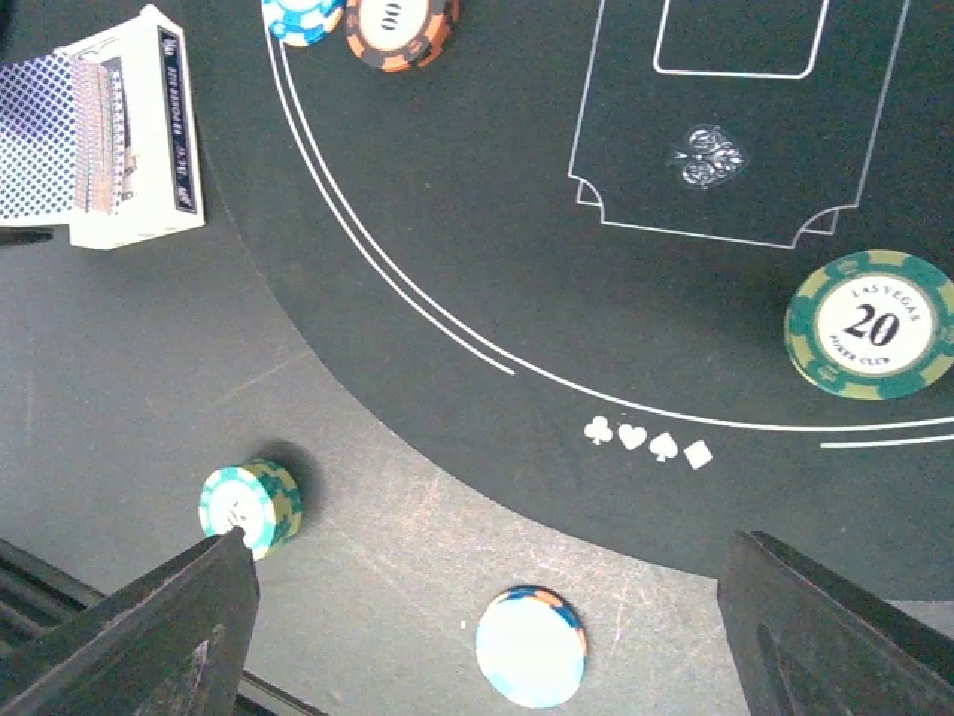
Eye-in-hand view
**Compared to the blue-white chip at <531, 637>, is the green chip at <869, 321> more to the left or to the right in this photo?**
right

**To reach the blue-white chip at <531, 637> in this image, which way should the green chip at <869, 321> go vertically?**
down

